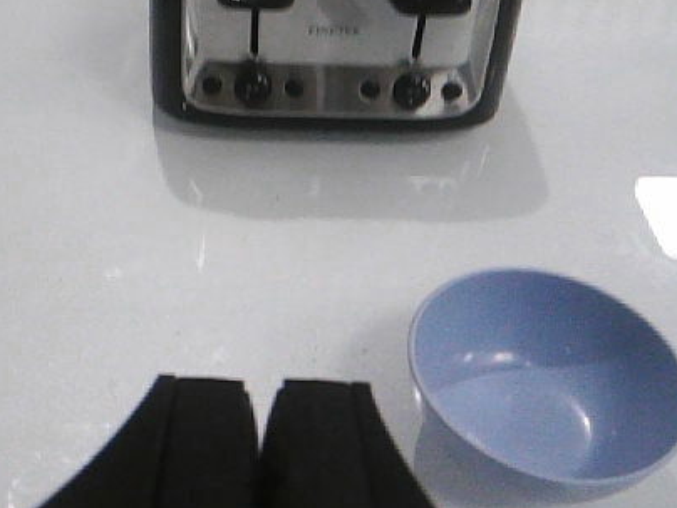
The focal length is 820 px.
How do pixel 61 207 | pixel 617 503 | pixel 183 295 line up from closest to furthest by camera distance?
pixel 617 503 < pixel 183 295 < pixel 61 207

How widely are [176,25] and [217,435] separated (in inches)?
19.71

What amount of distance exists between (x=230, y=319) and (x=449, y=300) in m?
0.13

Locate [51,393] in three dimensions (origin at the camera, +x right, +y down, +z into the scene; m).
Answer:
(-0.156, 0.076, 0.435)

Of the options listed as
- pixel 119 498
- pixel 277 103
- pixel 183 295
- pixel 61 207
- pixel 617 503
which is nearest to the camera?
pixel 119 498

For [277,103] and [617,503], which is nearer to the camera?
[617,503]

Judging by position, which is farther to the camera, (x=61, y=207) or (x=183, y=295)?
(x=61, y=207)

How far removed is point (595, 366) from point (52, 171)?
1.240ft

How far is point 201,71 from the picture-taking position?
581mm

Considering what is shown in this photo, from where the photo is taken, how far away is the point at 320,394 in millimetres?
114

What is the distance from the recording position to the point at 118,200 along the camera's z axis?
1.822ft

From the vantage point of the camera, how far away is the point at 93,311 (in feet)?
1.58

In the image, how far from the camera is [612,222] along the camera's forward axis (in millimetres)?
589

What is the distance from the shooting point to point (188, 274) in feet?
1.67

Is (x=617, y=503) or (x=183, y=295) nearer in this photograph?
(x=617, y=503)

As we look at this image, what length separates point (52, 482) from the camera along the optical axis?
1.306 feet

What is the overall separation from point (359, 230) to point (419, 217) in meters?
0.05

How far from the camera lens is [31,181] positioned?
1.840 feet

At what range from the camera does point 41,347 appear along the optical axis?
457 millimetres

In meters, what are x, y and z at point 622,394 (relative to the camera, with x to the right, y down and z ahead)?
(0.147, 0.073, 0.446)

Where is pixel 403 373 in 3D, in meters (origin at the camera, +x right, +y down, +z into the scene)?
(0.036, 0.068, 0.473)

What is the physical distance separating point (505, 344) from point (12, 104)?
1.359 ft
